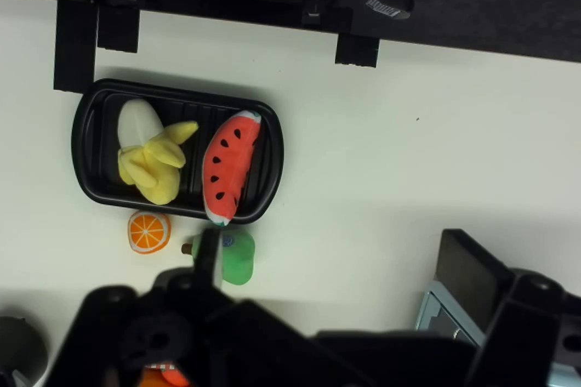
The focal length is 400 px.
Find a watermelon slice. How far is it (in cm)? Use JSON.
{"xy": [231, 147], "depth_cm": 46.3}
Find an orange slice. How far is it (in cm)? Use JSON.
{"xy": [148, 224], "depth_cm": 49.9}
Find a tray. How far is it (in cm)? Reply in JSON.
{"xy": [182, 105], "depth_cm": 50.0}
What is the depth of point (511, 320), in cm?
9.1
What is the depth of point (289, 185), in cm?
52.1
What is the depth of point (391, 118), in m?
0.50
